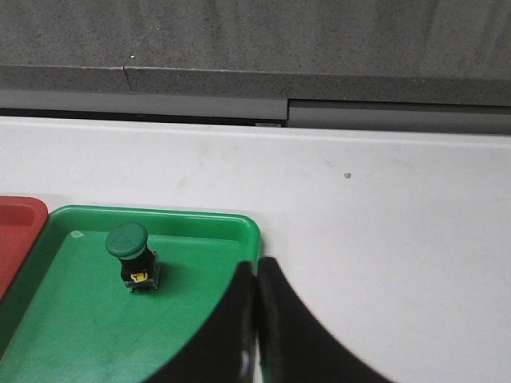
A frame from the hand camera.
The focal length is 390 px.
Input: Is the pixel column number of the red tray seen at (24, 215) lower than that of the image's centre column?
Output: Yes
Input: Suppose you stand behind the camera facing the same way. Which shoulder, right or left, is the red tray seen at (24, 215) closer to?
Output: Left
